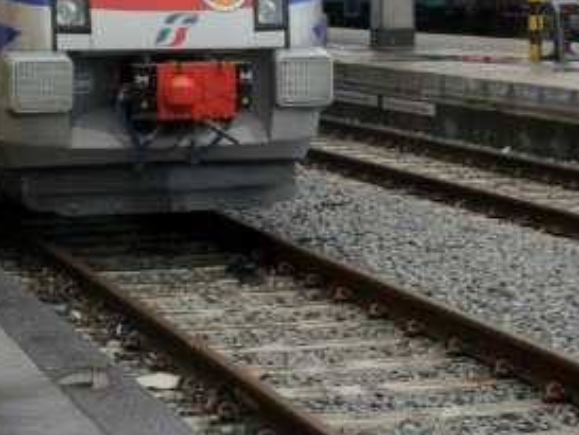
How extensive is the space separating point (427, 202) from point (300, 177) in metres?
2.27

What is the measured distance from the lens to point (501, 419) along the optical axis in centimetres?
795

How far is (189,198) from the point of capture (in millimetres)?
12401

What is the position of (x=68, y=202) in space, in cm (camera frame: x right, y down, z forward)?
(-124, -8, 1221)

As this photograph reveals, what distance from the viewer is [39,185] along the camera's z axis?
12.1 m

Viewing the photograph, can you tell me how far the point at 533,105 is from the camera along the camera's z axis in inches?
840

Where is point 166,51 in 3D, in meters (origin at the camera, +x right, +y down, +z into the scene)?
(-0.67, -0.91, 11.80)

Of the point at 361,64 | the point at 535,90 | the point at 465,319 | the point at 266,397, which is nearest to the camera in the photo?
the point at 266,397

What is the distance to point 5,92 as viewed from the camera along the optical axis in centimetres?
1165

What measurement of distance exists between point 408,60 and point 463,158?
29.8 ft

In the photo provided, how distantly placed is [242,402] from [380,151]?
12.7 metres

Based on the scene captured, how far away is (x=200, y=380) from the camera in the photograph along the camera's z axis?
8754 millimetres

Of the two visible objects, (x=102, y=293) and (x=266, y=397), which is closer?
(x=266, y=397)

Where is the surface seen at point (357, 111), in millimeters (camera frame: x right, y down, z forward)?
(797, -1246, 25159)

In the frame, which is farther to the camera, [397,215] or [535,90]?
[535,90]

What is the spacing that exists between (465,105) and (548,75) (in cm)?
181

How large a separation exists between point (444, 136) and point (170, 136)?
35.7ft

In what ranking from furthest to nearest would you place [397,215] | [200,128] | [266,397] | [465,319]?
[397,215] → [200,128] → [465,319] → [266,397]

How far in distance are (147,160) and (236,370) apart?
3770mm

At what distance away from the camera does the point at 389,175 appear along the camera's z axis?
680 inches

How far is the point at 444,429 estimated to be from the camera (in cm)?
780

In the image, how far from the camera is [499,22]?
44.7 metres

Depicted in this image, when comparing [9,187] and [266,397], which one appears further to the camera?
[9,187]
